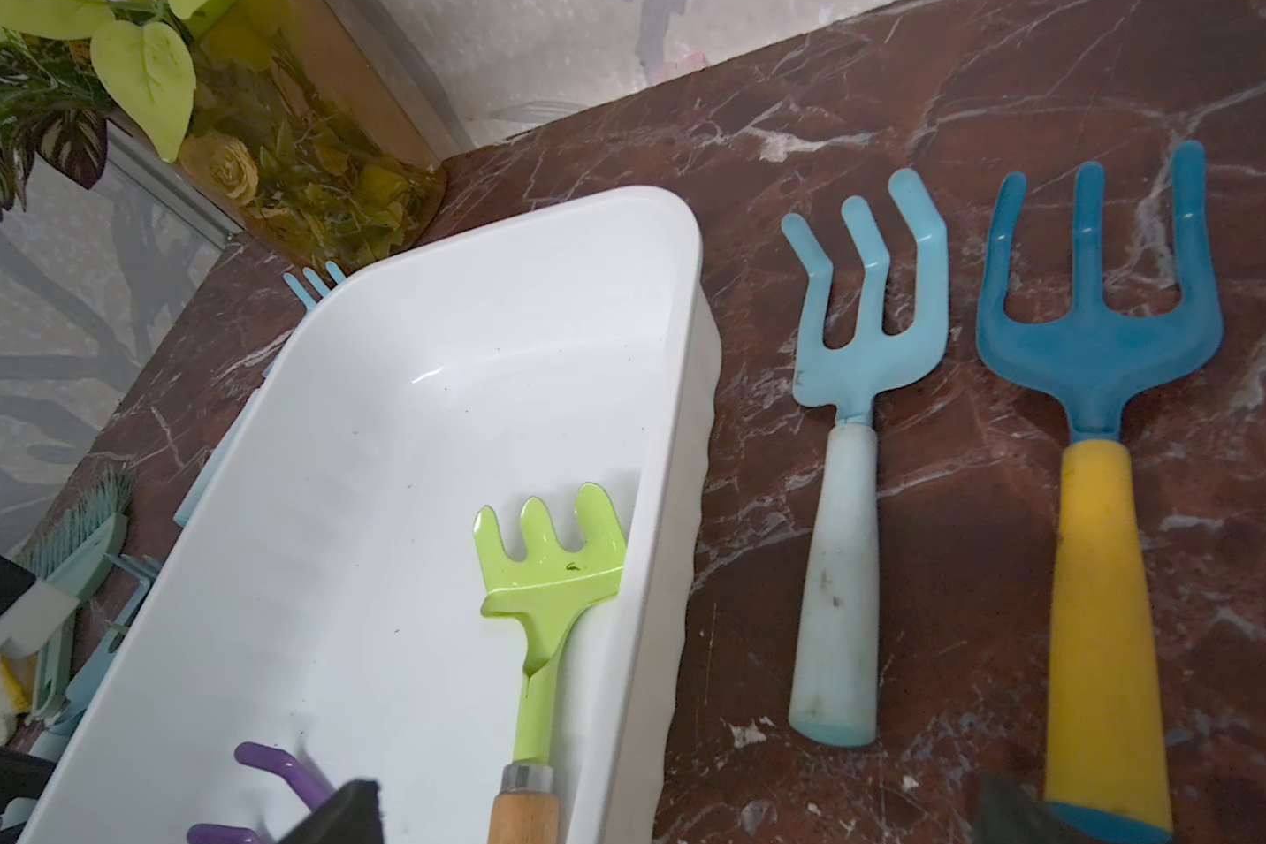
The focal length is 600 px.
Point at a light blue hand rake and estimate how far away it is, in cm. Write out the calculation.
Location: (877, 363)
Edges: (864, 201), (872, 740)
Apparent size = √((872 − 864)² + (740 − 201)²) = 539 px
True size ≈ 20.1 cm
Distance = focal length × true size / apparent size = 600 × 20.1 / 539 = 22.4 cm
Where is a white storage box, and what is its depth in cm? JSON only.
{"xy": [506, 367], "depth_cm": 34.6}
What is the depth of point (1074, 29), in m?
0.288
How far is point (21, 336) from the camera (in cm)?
58.8
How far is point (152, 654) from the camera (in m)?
0.261
